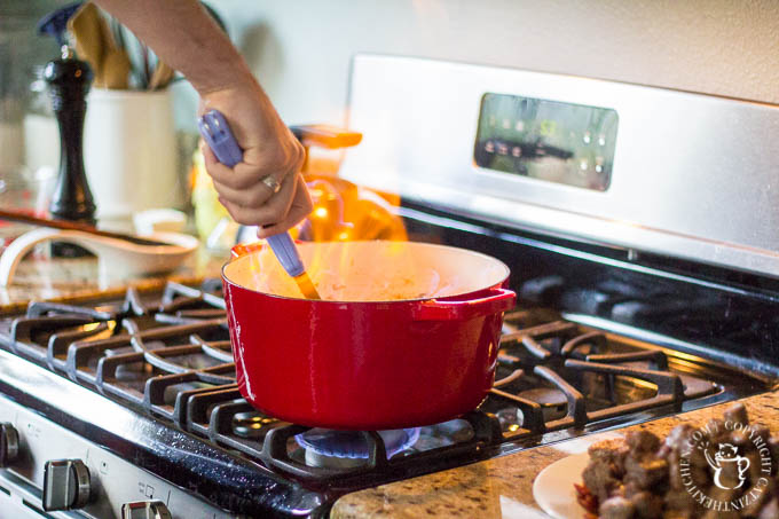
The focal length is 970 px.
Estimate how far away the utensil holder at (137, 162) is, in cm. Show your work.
Endpoints: (127, 90), (127, 217)
True span: about 21.7 cm
Span in the image = 217 - 90 = 127 px
Distance from the camera = focal length * true span / span in the image = 970 * 21.7 / 127 = 165.7 cm
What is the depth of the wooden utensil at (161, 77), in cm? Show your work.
Endpoints: (164, 63), (150, 89)
True span: about 5.2 cm
Span in the image = sqrt((164 - 150)^2 + (89 - 63)^2) = 30 px
Distance from the camera = focal length * true span / span in the image = 970 * 5.2 / 30 = 168.1 cm
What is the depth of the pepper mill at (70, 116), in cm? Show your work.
Endpoints: (63, 6), (74, 257)
True span: about 38.7 cm
Span in the image = sqrt((74 - 63)^2 + (257 - 6)^2) = 251 px
Distance from the camera = focal length * true span / span in the image = 970 * 38.7 / 251 = 149.6 cm
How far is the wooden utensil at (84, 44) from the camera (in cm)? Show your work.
Endpoints: (78, 8), (102, 85)
True span: about 13.4 cm
Span in the image = sqrt((102 - 78)^2 + (85 - 8)^2) = 81 px
Distance from the camera = focal length * true span / span in the image = 970 * 13.4 / 81 = 160.5 cm
